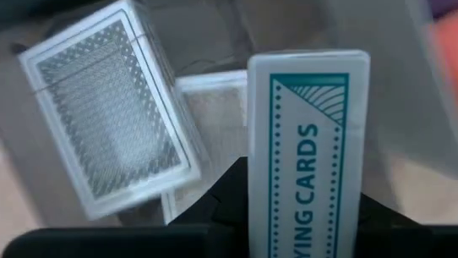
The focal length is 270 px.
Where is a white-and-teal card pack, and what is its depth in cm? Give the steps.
Location: (307, 85)
Edge pixels: (249, 159), (362, 159)
Size in the image = 362 - 249 = 113 px
True size ≈ 2.2 cm
Depth = focal length * true size / size in the image = 270 * 2.2 / 113 = 5.3 cm
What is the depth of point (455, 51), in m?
0.125
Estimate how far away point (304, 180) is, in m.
0.055
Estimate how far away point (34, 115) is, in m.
0.152
